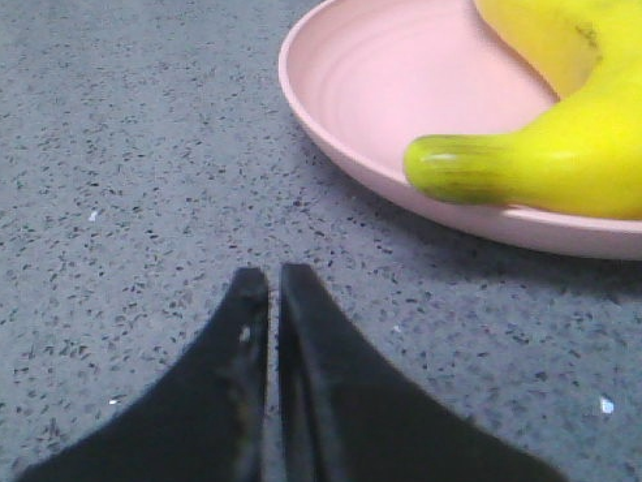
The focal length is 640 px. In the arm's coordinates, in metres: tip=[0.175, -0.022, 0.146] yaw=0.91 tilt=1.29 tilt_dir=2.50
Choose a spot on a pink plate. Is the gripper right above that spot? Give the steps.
Pink plate: at (373, 69)
Spot straight below the gripper: (270, 469)
Offset right in the picture ≈ 0.045 m
Offset up in the picture ≈ 0.173 m
Picture right, in the arm's axes = (cos(yaw), sin(yaw)) = (cos(0.91), sin(0.91)) = (0.614, 0.790)
Picture up, in the arm's axes = (-sin(yaw), cos(yaw)) = (-0.790, 0.614)
Move = offset right * picture right + offset up * picture up = 0.045 * (0.614, 0.790) + 0.173 * (-0.790, 0.614) = (-0.109, 0.142) m
Target = tip + move = (0.175, -0.022) + (-0.109, 0.142) = (0.066, 0.120) m
Length of the move = sqrt((-0.109)^2 + 0.142^2) = 0.179 m
Lined up (within 0.02 m)? 0.179 >= 0.02, so no
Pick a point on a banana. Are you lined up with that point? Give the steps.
Banana: at (589, 87)
Spot straight below the gripper: (270, 469)
Offset right in the picture ≈ 0.090 m
Offset up in the picture ≈ 0.084 m
Picture right, in the arm's axes = (cos(yaw), sin(yaw)) = (cos(0.91), sin(0.91)) = (0.614, 0.790)
Picture up, in the arm's axes = (-sin(yaw), cos(yaw)) = (-0.790, 0.614)
Move = offset right * picture right + offset up * picture up = 0.090 * (0.614, 0.790) + 0.084 * (-0.790, 0.614) = (-0.011, 0.123) m
Target = tip + move = (0.175, -0.022) + (-0.011, 0.123) = (0.164, 0.101) m
Length of the move = sqrt((-0.011)^2 + 0.123^2) = 0.123 m
Lined up (within 0.02 m)? 0.123 >= 0.02, so no
